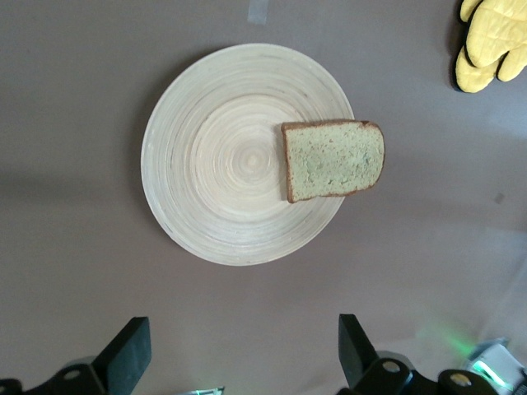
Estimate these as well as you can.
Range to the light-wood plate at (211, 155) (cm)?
Roughly 42.3 cm.
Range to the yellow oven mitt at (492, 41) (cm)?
Roughly 49.6 cm.
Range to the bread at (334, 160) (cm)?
Roughly 45.0 cm.
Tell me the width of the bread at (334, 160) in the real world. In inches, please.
roughly 5.5 in
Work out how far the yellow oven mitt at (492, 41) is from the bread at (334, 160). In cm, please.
About 32.6 cm apart.
